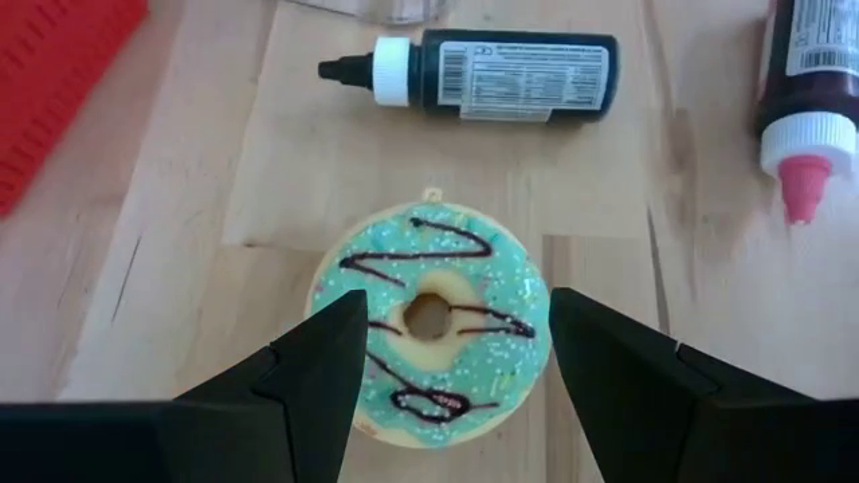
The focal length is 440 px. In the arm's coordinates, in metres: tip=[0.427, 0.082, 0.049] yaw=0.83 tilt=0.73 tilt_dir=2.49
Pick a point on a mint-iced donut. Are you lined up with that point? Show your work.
Mint-iced donut: at (446, 384)
Spot straight below the gripper: (468, 331)
Error right in the picture ≈ -0.007 m
Error up in the picture ≈ -0.016 m
Picture right, in the arm's axes = (cos(yaw), sin(yaw)) = (cos(0.83), sin(0.83)) = (0.675, 0.738)
Picture up, in the arm's axes = (-sin(yaw), cos(yaw)) = (-0.738, 0.675)
Move = error right × picture right + error up × picture up = -0.007 × (0.675, 0.738) + (-0.016) × (-0.738, 0.675) = (0.007, -0.016) m
New position = tip + move = (0.427, 0.082) + (0.007, -0.016) = (0.434, 0.066) m
Length of the move = √(0.007² + (-0.016)²) = 0.017 m
Lined up (within 0.02 m)? 0.017 < 0.02, so yes
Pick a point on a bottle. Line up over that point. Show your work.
Bottle: at (478, 74)
Spot straight below the gripper: (468, 331)
Error right in the picture ≈ 0.006 m
Error up in the picture ≈ 0.097 m
Picture right, in the arm's axes = (cos(yaw), sin(yaw)) = (cos(0.83), sin(0.83)) = (0.675, 0.738)
Picture up, in the arm's axes = (-sin(yaw), cos(yaw)) = (-0.738, 0.675)
Move = error right × picture right + error up × picture up = 0.006 × (0.675, 0.738) + 0.097 × (-0.738, 0.675) = (-0.068, 0.070) m
New position = tip + move = (0.427, 0.082) + (-0.068, 0.070) = (0.359, 0.152) m
Length of the move = √((-0.068)² + 0.070²) = 0.098 m
Lined up before the move (within 0.02 m)? 0.098 ≥ 0.02, so no
